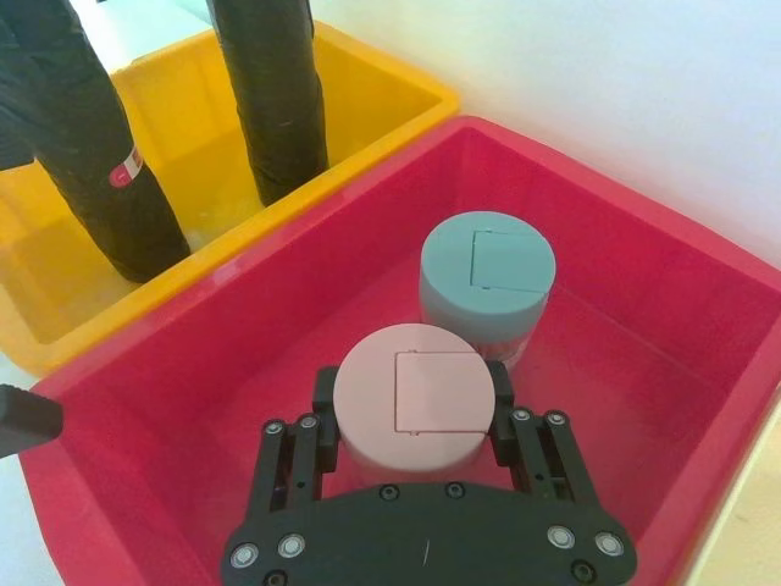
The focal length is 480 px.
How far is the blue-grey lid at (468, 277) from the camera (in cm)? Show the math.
Physical span ≈ 4.4 cm
Edges: (421, 277), (554, 277)
Apparent span = 554 − 421 = 133 px
Depth = focal length × physical span / apparent span = 480 × 4.4 / 133 = 15.9 cm
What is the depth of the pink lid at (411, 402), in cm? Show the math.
Physical span ≈ 4.8 cm
Edges: (334, 402), (493, 402)
Apparent span = 493 − 334 = 159 px
Depth = focal length × physical span / apparent span = 480 × 4.8 / 159 = 14.5 cm
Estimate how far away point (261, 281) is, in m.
0.202
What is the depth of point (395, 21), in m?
0.305
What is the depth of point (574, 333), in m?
0.244
